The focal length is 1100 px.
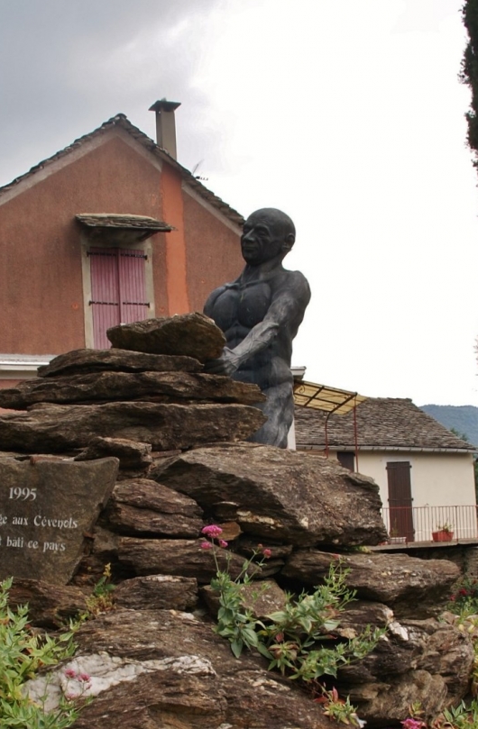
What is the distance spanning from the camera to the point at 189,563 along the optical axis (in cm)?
542

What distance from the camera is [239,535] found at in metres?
5.71

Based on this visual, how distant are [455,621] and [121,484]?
2477mm

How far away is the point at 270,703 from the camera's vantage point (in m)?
4.87

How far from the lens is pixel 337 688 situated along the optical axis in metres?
5.32

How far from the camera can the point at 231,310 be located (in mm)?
7342

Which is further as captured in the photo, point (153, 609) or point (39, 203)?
point (39, 203)

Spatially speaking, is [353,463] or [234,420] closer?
[234,420]

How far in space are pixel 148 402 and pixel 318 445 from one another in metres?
24.5

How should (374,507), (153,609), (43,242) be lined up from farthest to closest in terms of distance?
(43,242), (374,507), (153,609)

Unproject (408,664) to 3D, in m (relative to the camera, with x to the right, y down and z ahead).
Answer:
(0.83, 1.48, 5.48)

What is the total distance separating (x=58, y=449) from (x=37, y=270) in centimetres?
1551

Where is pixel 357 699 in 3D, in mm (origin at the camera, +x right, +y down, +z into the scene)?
(567, 1607, 5309)

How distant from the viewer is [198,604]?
211 inches

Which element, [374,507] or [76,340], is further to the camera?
[76,340]

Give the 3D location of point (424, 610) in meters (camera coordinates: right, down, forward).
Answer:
(1.02, 1.35, 6.09)

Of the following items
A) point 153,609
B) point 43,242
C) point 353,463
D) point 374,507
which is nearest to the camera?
point 153,609

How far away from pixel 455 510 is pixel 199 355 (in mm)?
28933

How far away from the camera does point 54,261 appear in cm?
2135

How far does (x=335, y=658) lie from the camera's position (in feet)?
16.9

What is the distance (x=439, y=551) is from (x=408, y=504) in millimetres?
4391

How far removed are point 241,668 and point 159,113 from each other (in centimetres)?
2101

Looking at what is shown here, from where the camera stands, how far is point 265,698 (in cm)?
487
